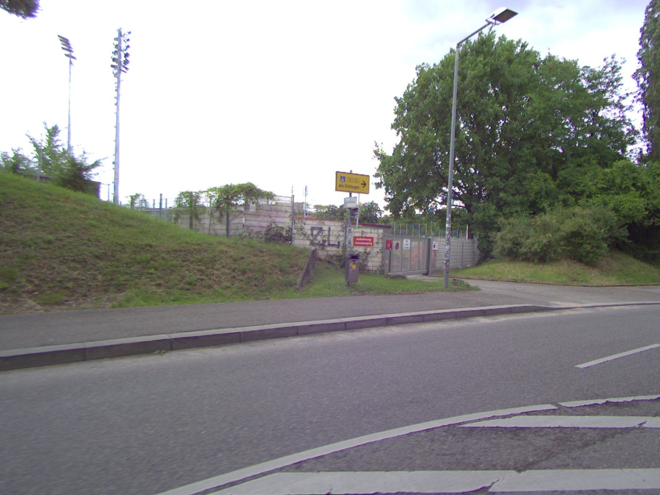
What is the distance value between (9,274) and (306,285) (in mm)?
7176

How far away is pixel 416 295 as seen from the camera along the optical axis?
1129 cm

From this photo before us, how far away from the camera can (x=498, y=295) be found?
1231cm

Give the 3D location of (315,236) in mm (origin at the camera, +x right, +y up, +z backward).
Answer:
(-577, 414, -16342)

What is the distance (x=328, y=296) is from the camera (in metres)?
10.6

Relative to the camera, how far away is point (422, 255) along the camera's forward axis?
22.2 meters

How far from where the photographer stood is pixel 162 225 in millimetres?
13126

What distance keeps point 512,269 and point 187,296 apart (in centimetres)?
1645

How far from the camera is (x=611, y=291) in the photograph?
15.7 m

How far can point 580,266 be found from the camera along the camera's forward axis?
802 inches

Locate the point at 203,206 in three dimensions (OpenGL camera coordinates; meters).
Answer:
(-4.95, 1.56, -16.00)

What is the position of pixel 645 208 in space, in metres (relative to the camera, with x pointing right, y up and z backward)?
(17.84, 2.15, -22.68)

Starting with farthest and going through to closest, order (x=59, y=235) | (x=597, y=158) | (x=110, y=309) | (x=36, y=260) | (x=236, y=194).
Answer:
1. (x=597, y=158)
2. (x=236, y=194)
3. (x=59, y=235)
4. (x=36, y=260)
5. (x=110, y=309)

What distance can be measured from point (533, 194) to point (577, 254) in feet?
22.4

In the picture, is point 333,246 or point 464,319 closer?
point 464,319

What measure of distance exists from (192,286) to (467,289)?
28.6 feet

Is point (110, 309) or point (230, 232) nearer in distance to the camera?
point (110, 309)

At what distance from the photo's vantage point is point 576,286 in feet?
54.9

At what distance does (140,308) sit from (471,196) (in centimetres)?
2610

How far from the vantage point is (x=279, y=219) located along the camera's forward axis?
50.5ft

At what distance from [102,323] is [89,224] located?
617cm

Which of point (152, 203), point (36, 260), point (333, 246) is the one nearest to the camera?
point (36, 260)

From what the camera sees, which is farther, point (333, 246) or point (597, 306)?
point (333, 246)
